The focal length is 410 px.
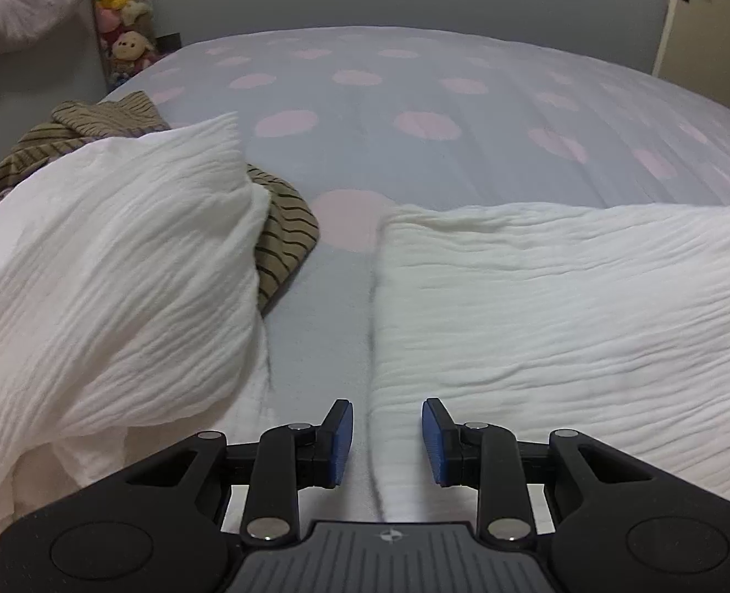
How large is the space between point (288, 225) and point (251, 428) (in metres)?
0.14

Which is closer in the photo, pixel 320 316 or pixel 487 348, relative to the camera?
pixel 487 348

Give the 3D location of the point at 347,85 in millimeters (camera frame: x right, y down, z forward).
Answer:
(-28, -288, 514)

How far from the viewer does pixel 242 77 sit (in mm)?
563

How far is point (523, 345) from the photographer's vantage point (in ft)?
0.65

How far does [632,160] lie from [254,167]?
0.42 meters

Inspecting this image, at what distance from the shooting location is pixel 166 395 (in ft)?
0.47

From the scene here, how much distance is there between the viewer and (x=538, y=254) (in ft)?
0.80

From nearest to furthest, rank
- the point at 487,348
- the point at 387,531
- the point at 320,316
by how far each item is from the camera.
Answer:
the point at 387,531, the point at 487,348, the point at 320,316

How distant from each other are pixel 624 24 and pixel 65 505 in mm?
2102

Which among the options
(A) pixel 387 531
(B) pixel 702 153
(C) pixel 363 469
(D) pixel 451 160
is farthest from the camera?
(B) pixel 702 153

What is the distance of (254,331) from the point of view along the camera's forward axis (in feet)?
0.66

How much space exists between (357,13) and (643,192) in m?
1.51

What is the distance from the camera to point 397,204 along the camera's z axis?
31.0 cm

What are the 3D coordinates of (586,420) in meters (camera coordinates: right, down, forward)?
(0.105, 0.058, 0.171)

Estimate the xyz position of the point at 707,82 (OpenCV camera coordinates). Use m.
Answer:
(1.671, -1.114, 1.316)

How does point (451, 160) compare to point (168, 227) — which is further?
point (451, 160)

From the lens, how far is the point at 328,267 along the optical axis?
26.2 centimetres

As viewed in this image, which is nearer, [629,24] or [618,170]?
[618,170]

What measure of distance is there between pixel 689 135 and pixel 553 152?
41.0 centimetres

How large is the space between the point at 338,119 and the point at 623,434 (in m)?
0.40

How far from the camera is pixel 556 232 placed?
0.834ft

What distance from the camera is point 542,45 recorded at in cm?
141.6
